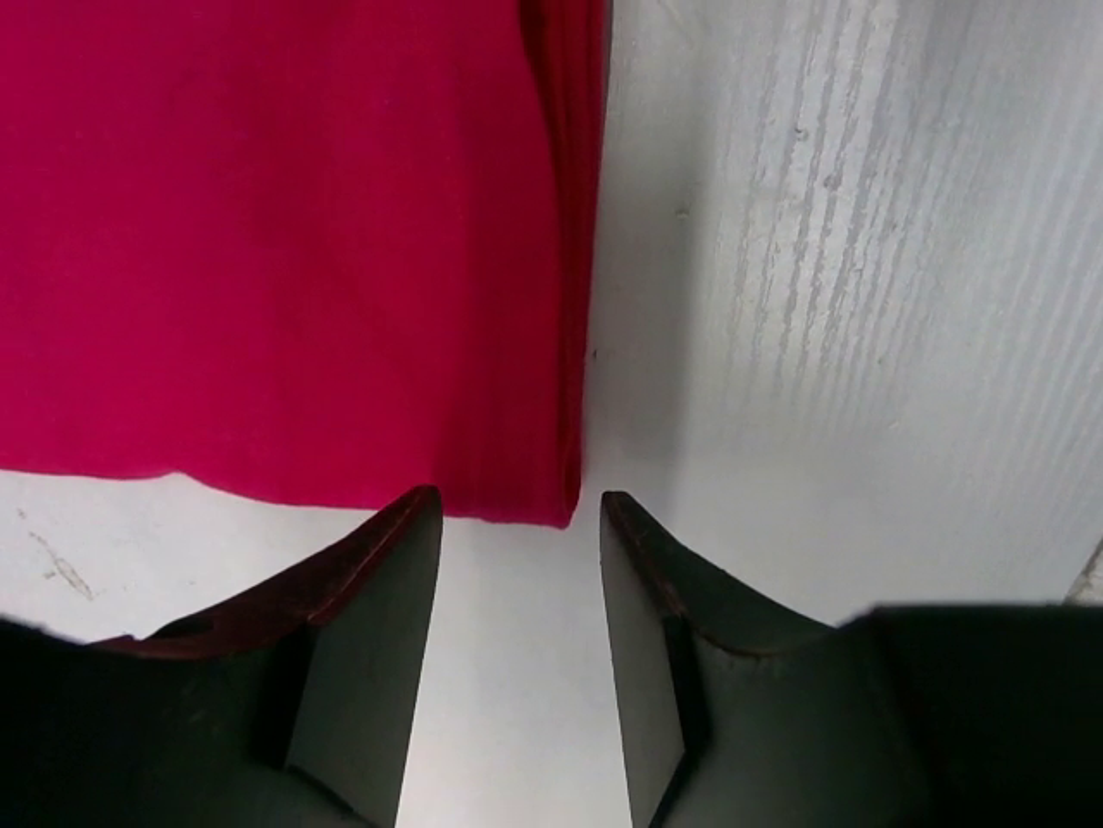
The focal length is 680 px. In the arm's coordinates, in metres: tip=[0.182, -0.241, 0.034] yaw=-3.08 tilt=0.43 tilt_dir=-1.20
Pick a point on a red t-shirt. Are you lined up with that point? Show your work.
Red t-shirt: pixel (276, 225)
Going straight down, the gripper lands at: (530, 467)
Error right in the image ≈ -0.054 m
Error up in the image ≈ 0.056 m
Image right, in the arm's axes = (cos(yaw), sin(yaw)) = (cos(-3.08), sin(-3.08)) = (-0.998, -0.062)
Image up, in the arm's axes = (-sin(yaw), cos(yaw)) = (0.062, -0.998)
Move = error right * image right + error up * image up = -0.054 * (-0.998, -0.062) + 0.056 * (0.062, -0.998) = (0.057, -0.053) m
New position = tip + move = (0.182, -0.241) + (0.057, -0.053) = (0.239, -0.294) m
Length of the move = sqrt(0.057^2 + (-0.053)^2) = 0.078 m
Lined up (within 0.02 m)? 0.078 >= 0.02, so no
